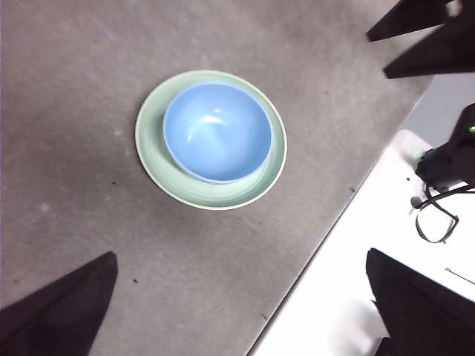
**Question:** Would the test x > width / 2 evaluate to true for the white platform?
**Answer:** yes

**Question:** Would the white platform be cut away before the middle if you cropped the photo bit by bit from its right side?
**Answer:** yes

